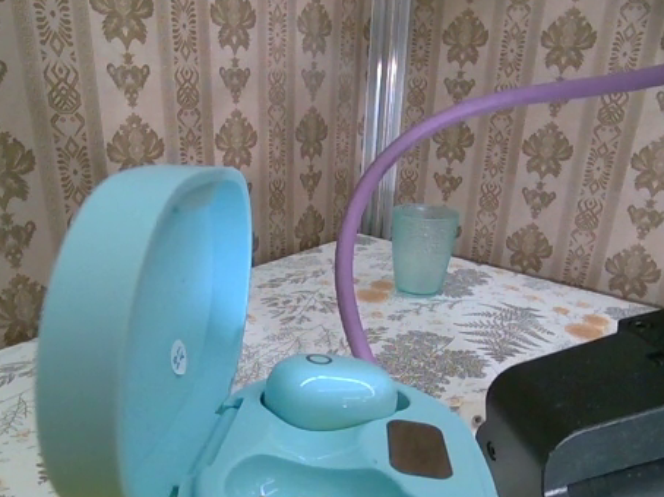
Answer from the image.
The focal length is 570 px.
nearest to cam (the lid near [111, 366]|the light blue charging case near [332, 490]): the lid
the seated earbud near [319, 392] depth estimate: 8.4 cm
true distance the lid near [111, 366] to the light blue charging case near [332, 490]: 3.5 cm
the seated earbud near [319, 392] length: 2.1 cm
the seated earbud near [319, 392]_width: 1.1 cm
